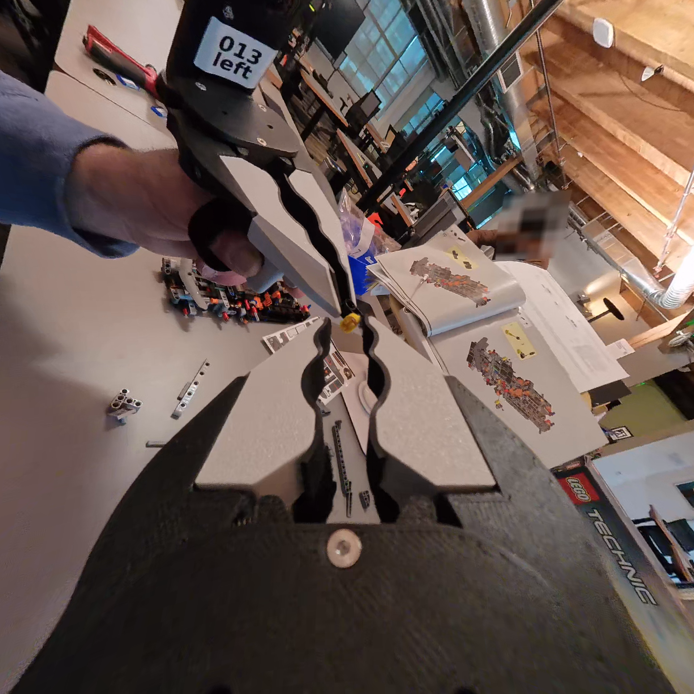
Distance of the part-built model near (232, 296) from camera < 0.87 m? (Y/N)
Y
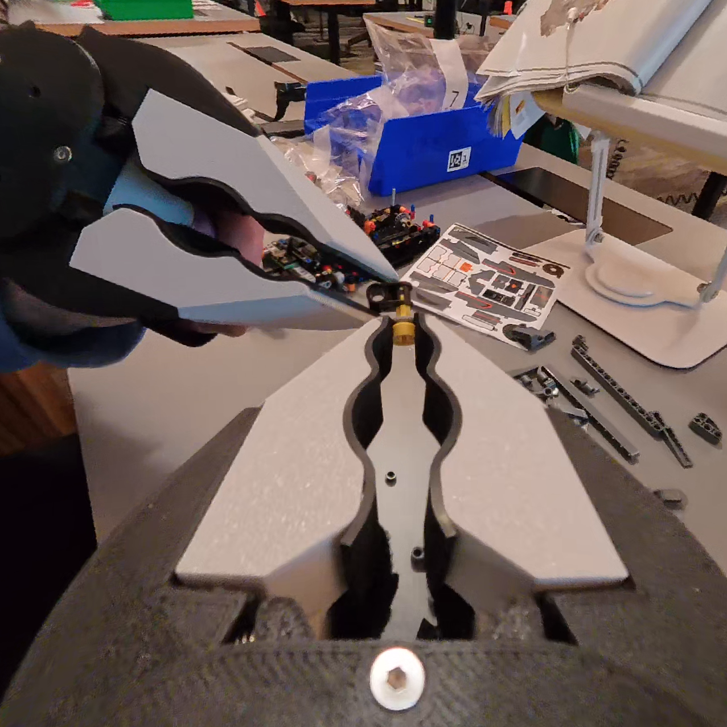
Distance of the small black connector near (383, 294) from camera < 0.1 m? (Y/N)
N
